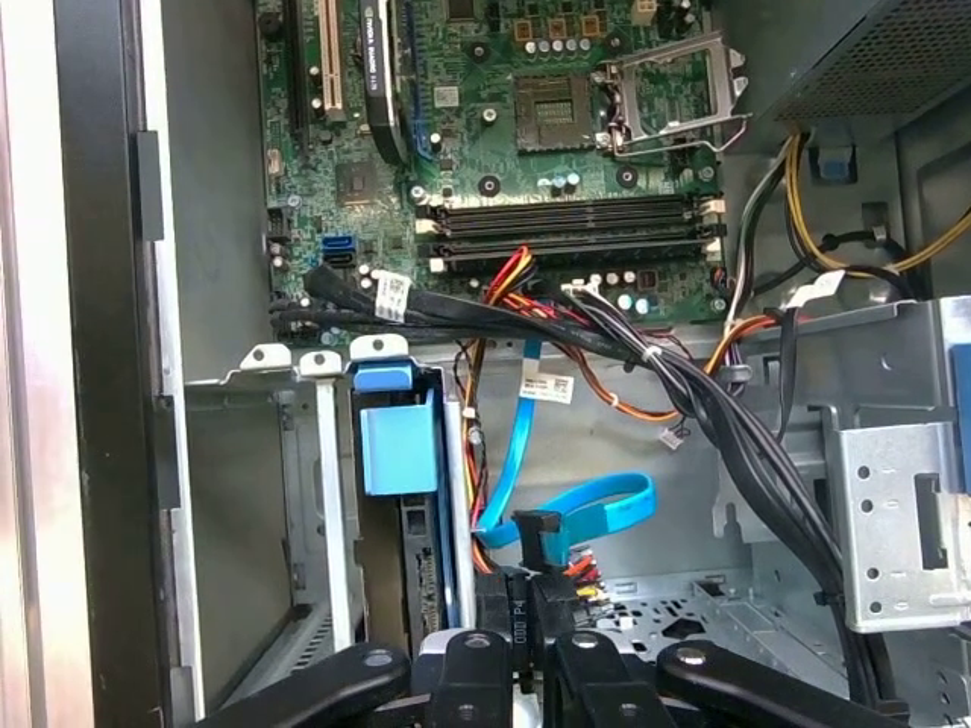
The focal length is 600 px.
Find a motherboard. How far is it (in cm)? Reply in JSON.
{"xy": [443, 135], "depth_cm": 32.5}
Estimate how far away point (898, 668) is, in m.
0.207
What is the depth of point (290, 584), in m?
0.320
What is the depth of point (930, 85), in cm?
27.2
